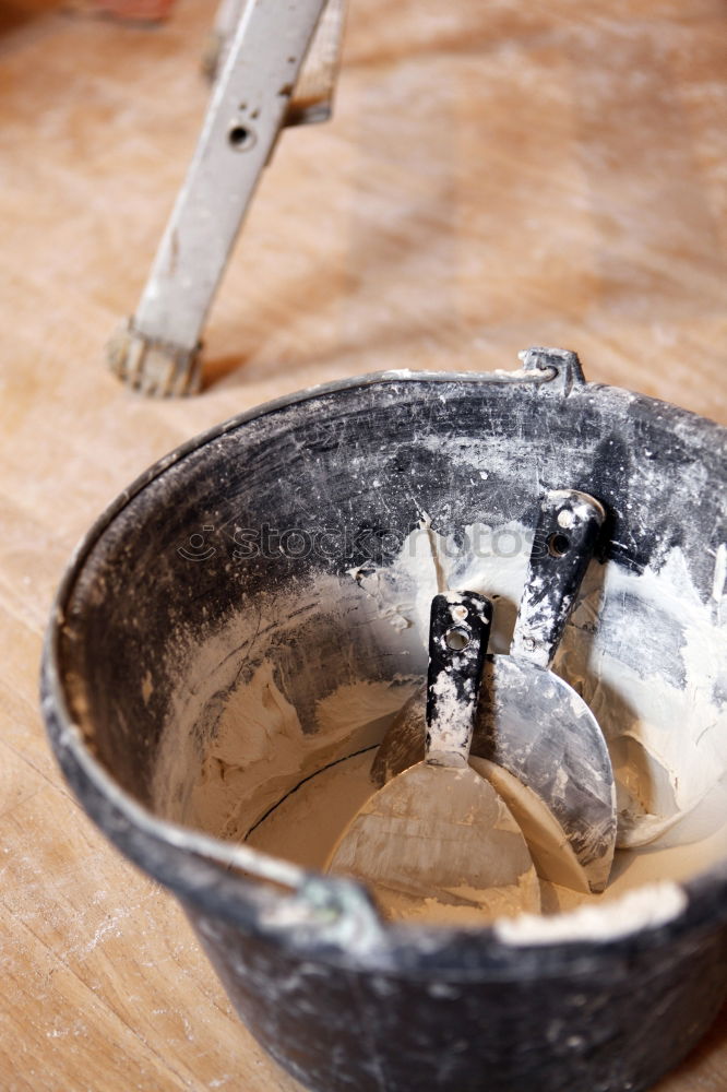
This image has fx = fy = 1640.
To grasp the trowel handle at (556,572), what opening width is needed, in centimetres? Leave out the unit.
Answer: 2.7
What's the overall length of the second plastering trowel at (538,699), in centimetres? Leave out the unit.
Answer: 19.7
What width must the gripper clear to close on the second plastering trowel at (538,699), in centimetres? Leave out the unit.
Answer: 8.4
